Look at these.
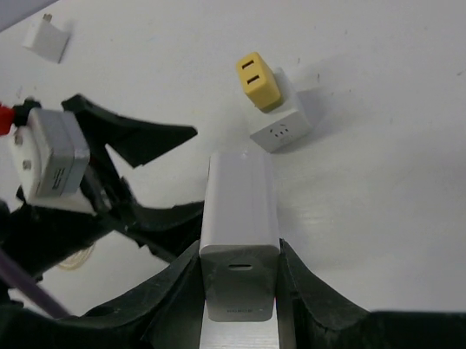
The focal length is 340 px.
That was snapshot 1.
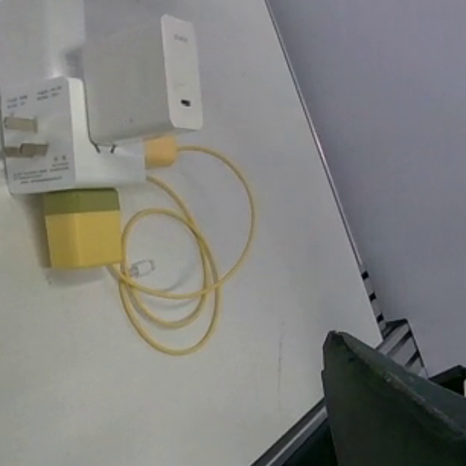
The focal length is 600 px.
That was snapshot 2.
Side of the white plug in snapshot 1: left.
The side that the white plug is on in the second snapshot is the left.
